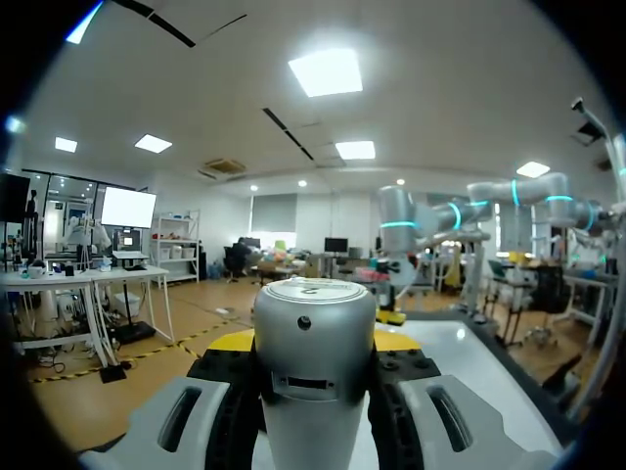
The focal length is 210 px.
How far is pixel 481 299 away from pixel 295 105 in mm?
4089

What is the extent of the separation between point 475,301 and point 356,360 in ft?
8.500

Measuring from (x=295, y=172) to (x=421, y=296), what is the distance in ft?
11.761

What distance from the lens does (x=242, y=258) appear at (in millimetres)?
4993

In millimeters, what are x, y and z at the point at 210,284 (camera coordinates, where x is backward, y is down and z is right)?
(-4152, 948, -2400)

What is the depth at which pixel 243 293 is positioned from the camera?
12.565ft

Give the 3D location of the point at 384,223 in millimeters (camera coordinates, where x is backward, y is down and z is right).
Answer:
(-578, -53, 194)

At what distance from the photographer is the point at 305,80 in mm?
1527

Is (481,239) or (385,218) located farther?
(481,239)

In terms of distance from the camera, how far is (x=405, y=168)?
3.650m

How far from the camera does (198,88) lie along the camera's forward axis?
4.892ft

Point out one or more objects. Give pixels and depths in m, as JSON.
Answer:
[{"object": "whiteboard", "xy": [474, 356], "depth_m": 0.360}, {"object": "inspection probe", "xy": [316, 387], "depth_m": 0.066}]

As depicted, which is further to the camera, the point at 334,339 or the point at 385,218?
the point at 385,218

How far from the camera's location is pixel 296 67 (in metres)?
1.332

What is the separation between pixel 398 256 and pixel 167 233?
4.911 meters

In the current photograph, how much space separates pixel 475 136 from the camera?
206.5 cm

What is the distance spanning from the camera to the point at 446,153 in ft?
9.156

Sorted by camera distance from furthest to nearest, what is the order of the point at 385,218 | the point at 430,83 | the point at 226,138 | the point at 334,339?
the point at 226,138
the point at 430,83
the point at 385,218
the point at 334,339
